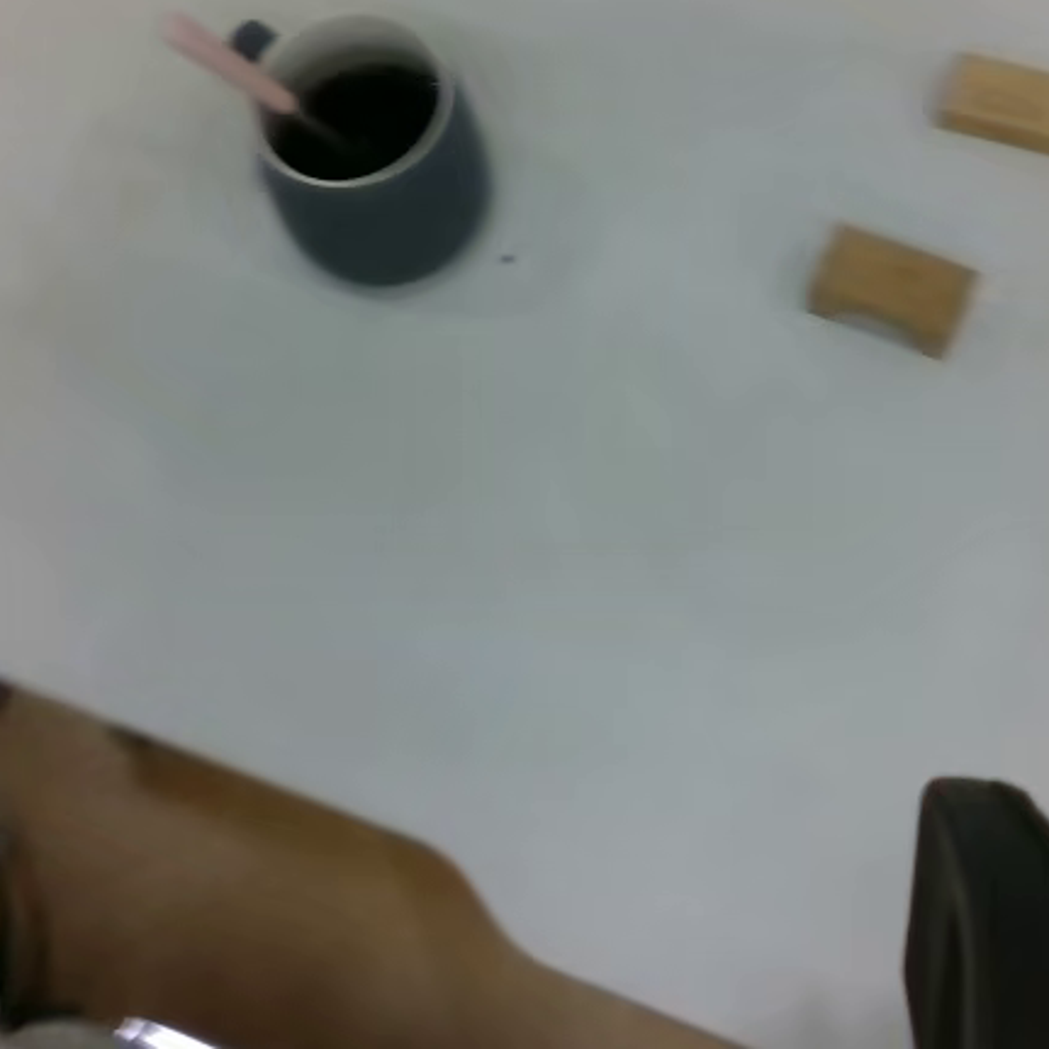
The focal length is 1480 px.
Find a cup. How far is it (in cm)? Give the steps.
Location: (378, 171)
Endpoints: (338, 17), (402, 282)
Span in the image = √((402 − 338)² + (282 − 17)²) = 273 px
Actual span ≈ 10.9 cm
Depth = focal length × actual span ÷ span in the image = 1480 × 10.9 ÷ 273 = 59.1 cm
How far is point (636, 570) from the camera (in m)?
0.59
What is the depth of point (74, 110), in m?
0.68
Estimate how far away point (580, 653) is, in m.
0.58
